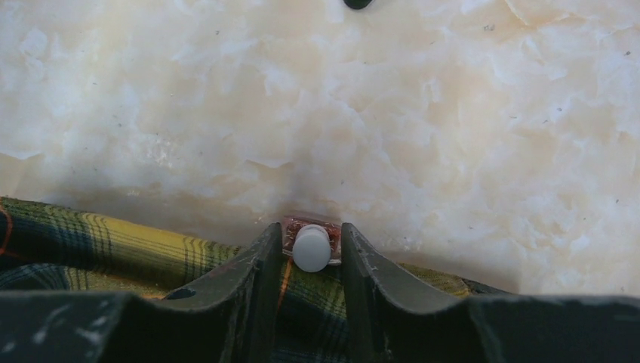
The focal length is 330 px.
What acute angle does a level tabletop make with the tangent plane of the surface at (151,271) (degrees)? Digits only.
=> 9
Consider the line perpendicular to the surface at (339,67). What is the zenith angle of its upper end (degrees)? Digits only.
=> 0
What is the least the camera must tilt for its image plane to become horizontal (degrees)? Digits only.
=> 1
